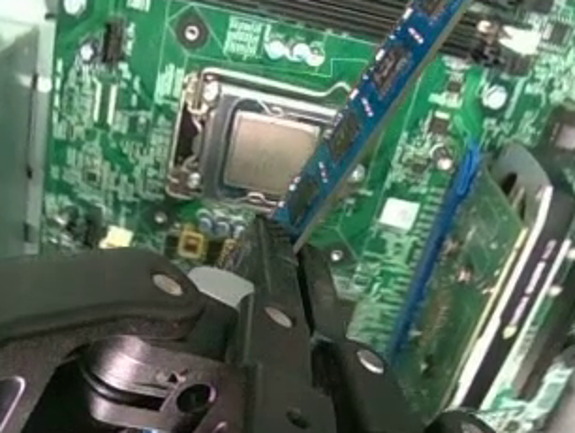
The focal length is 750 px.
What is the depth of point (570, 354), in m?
0.326
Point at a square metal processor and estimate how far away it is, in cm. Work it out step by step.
Location: (269, 144)
Endpoints: (264, 192), (277, 118)
Apparent span = √((277 - 264)² + (192 - 118)²) = 75 px
Real span ≈ 2.9 cm
Distance = focal length × real span / apparent span = 750 × 2.9 / 75 = 29.0 cm
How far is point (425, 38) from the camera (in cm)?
15.9
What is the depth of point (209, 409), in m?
0.117
